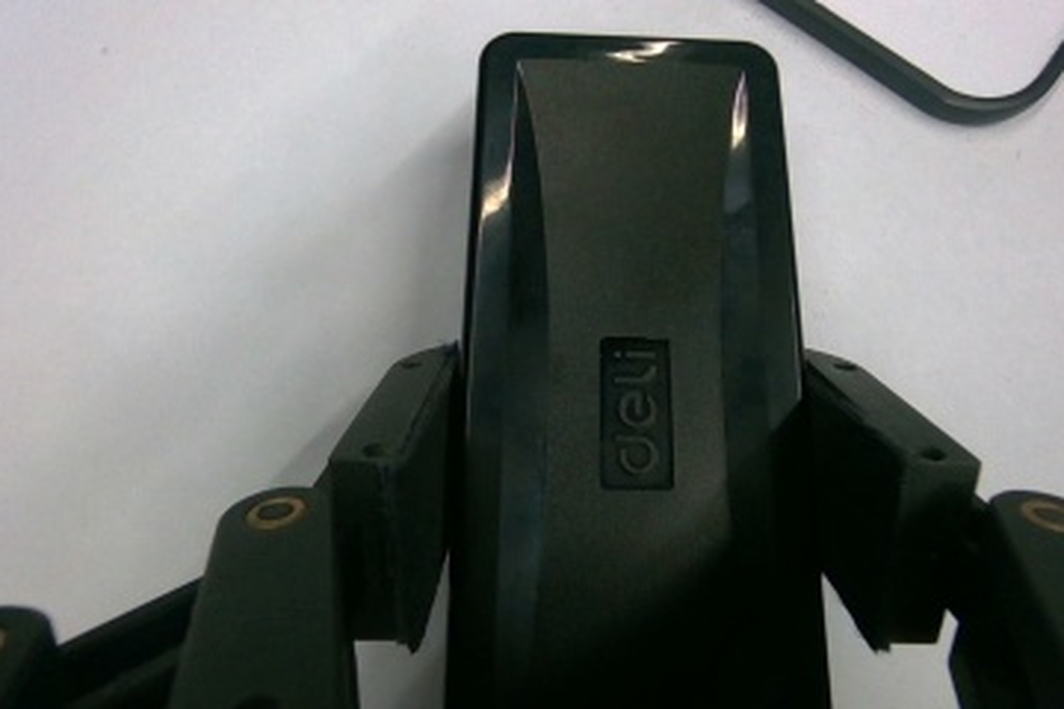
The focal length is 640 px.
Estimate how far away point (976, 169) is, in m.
0.136
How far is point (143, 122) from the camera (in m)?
0.135
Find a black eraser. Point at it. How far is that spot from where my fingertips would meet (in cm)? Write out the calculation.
Where the fingertips would meet: pixel (619, 397), depth: about 11.4 cm
Black eraser: pixel (633, 388), depth: about 8.1 cm
Ahead = object depth - fingertip depth = 8.1 - 11.4 = -3.3 cm
Right of the fingertips: about -0.1 cm
Down from the fingertips: about -0.3 cm
Straight-line distance = sqrt(ahead^2 + right^2 + down^2) = sqrt((-3.3)^2 + (-0.1)^2 + (-0.3)^2) = 3.3 cm
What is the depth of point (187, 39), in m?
0.140
